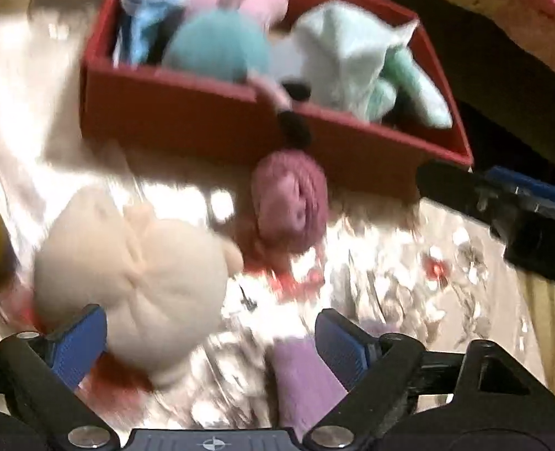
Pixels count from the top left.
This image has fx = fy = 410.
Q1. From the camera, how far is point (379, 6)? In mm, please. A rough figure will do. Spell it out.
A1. Three hundred sixty millimetres

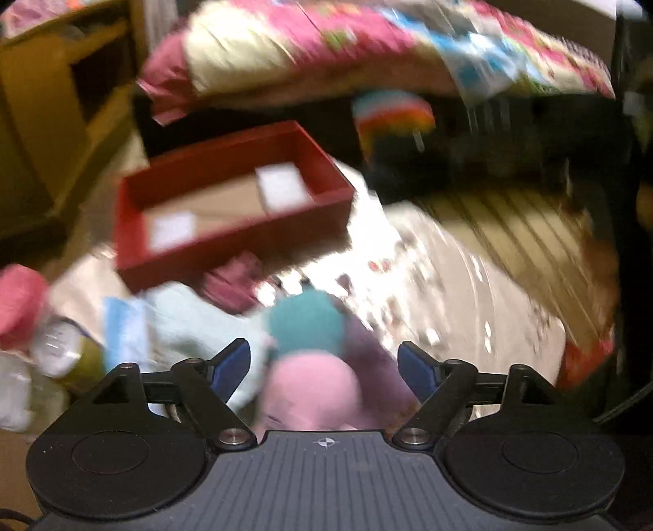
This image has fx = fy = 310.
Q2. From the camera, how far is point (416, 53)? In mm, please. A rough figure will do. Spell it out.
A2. Four hundred ninety-four millimetres

